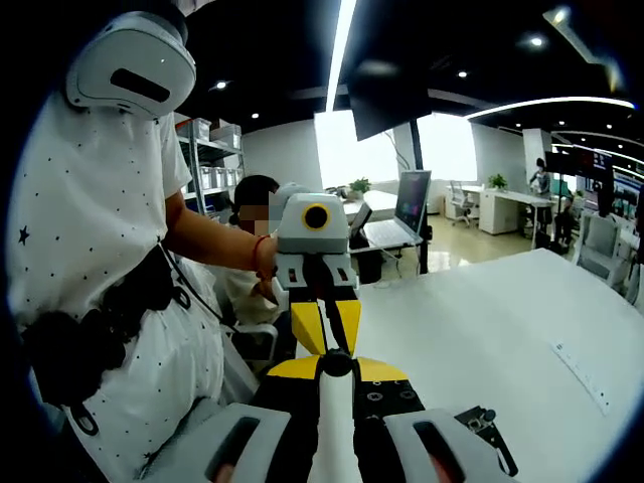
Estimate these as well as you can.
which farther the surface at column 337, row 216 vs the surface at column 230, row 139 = the surface at column 230, row 139
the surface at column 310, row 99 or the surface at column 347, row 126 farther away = the surface at column 347, row 126
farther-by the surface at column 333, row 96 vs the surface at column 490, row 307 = 2.5 metres
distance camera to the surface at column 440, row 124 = 3.7 metres
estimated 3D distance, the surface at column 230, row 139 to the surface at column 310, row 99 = 2.0 metres
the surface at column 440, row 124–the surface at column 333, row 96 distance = 2.5 metres
